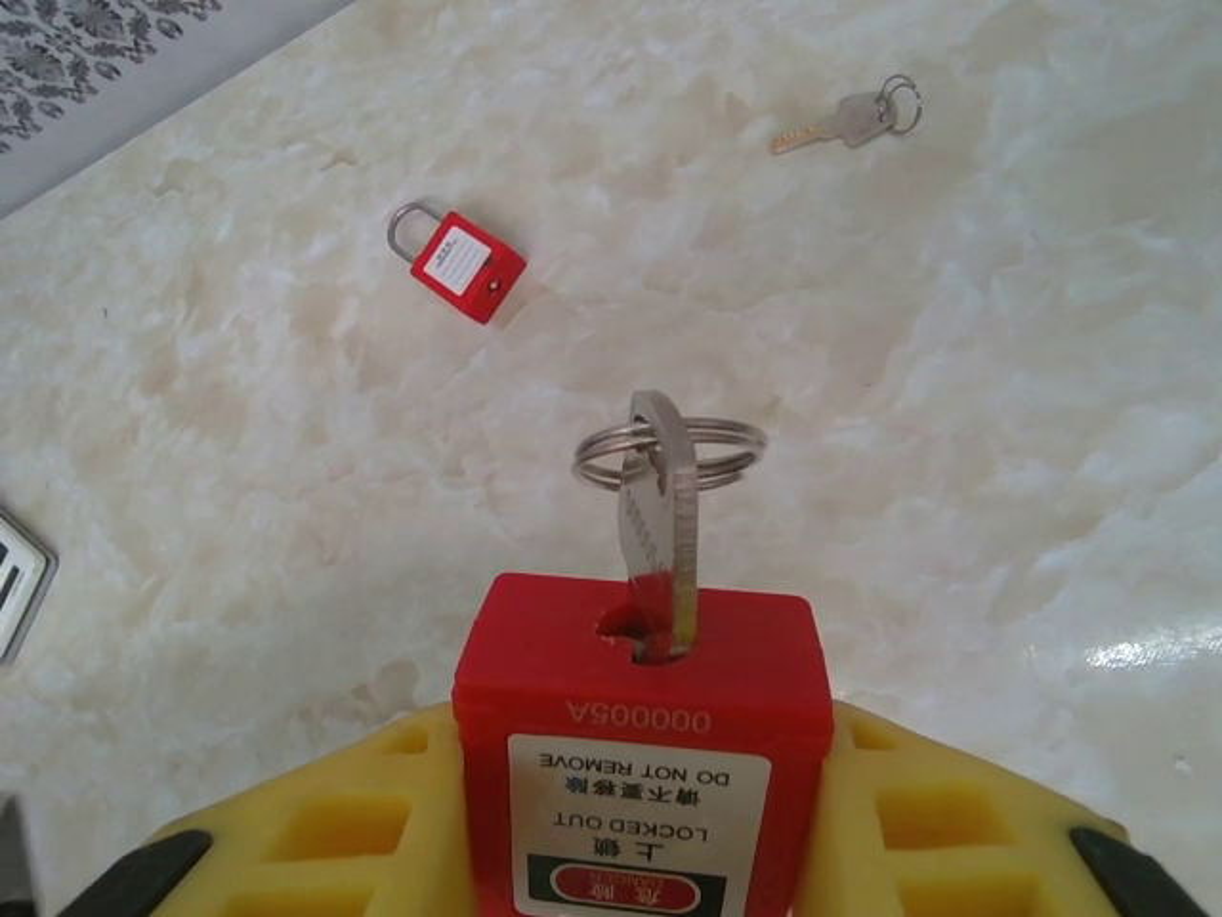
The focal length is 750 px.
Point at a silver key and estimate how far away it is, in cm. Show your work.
Location: (659, 488)
Edges: (658, 392), (658, 661)
Span in pixels = 661 − 392 = 269 px
True span ≈ 3.0 cm
Depth = focal length × true span ÷ span in pixels = 750 × 3.0 ÷ 269 = 8.4 cm
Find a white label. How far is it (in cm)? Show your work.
Location: (625, 830)
Edges: (512, 826), (758, 826)
Span in pixels = 758 − 512 = 246 px
True span ≈ 2.5 cm
Depth = focal length × true span ÷ span in pixels = 750 × 2.5 ÷ 246 = 7.6 cm
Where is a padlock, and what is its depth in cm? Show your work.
Location: (464, 262)
Edges: (427, 286), (471, 223)
Span in pixels = √((471 − 427)² + (286 − 223)²) = 77 px
True span ≈ 3.8 cm
Depth = focal length × true span ÷ span in pixels = 750 × 3.8 ÷ 77 = 37.0 cm
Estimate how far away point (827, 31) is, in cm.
33.3
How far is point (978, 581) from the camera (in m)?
0.26
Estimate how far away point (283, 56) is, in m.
0.49
